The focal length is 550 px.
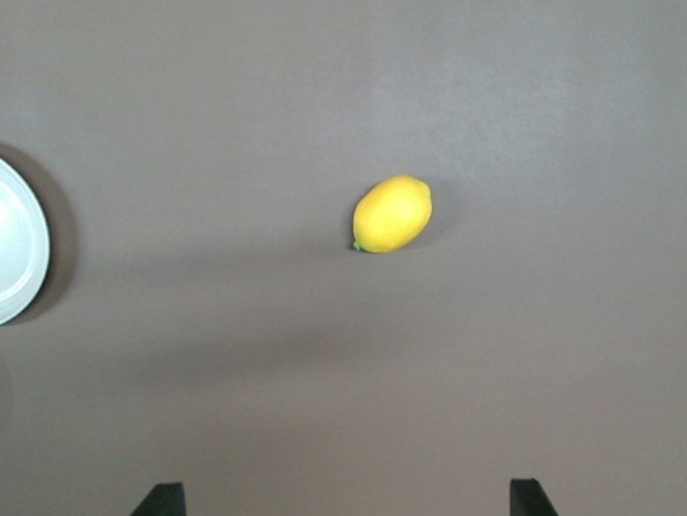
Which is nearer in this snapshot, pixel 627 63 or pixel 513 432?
pixel 627 63

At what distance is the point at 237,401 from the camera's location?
23.91 inches

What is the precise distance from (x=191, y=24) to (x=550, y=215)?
1.333ft

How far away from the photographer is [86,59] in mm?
575

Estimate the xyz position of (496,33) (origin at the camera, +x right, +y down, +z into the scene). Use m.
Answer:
(0.151, -0.220, 0.541)

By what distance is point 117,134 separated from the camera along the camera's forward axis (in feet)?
1.91

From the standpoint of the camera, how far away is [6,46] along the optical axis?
58.0 cm

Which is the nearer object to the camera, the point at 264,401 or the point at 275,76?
the point at 275,76

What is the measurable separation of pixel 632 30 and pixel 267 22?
1.176 feet

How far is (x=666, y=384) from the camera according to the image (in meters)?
0.57

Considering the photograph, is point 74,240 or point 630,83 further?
point 74,240

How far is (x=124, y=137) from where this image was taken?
0.58 meters

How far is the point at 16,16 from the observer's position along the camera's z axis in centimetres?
57.5

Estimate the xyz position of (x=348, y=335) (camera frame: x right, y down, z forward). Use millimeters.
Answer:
(6, 84, 590)

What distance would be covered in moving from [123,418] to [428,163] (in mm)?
433

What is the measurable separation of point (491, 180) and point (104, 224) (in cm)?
40.2

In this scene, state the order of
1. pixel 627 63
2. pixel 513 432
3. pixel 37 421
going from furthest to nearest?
pixel 37 421, pixel 513 432, pixel 627 63

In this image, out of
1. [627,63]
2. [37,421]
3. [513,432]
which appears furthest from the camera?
[37,421]

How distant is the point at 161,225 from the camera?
0.59m

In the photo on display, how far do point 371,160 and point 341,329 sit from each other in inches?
7.09

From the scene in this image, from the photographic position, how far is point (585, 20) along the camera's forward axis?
1.749ft

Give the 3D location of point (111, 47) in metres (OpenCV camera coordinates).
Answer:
(-0.228, -0.207, 0.572)

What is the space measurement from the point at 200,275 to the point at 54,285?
157 mm
